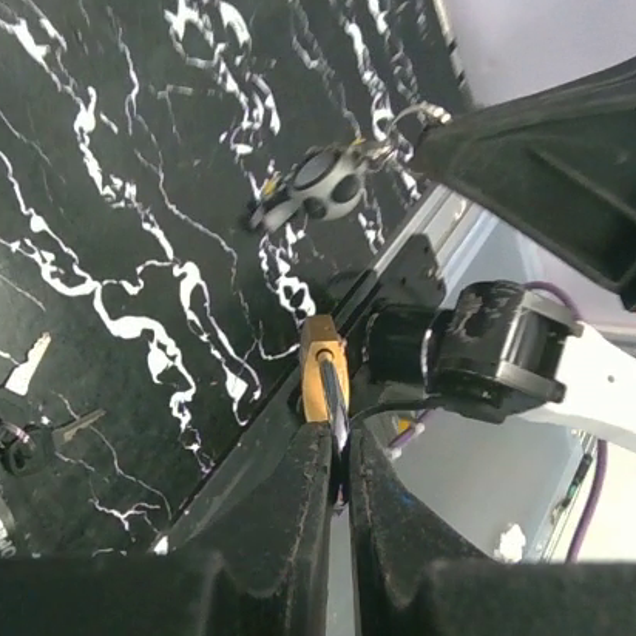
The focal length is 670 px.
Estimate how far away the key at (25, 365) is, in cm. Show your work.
Real size ≈ 2.7 cm
Endpoints: (14, 391), (38, 337)
Size in pixels = √((38 − 14)² + (391 − 337)²) = 59 px
Distance = focal length × real size / size in pixels = 670 × 2.7 / 59 = 30.7 cm
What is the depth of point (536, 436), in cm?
82.6
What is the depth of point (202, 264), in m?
0.387
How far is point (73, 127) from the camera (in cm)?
31.4
